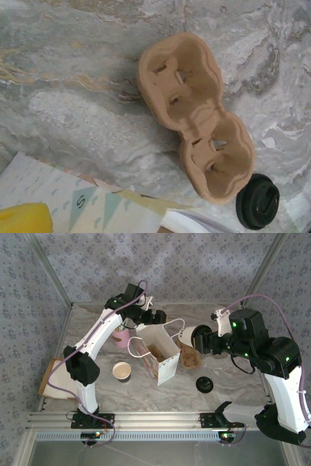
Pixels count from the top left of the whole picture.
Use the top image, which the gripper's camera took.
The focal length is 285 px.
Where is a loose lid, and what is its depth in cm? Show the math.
Location: (257, 202)
Endpoints: (242, 224), (273, 183)
Apparent span = sqrt((273 - 242)^2 + (224 - 183)^2) = 51 px
Real span ≈ 8.2 cm
Distance = focal length * real span / apparent span = 285 * 8.2 / 51 = 45.8 cm
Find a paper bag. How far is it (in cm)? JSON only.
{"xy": [98, 229], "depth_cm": 11.9}
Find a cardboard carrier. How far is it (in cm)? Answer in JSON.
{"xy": [195, 123], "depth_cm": 33.8}
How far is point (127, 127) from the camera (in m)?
0.344
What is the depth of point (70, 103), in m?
0.308
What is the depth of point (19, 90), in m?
0.280
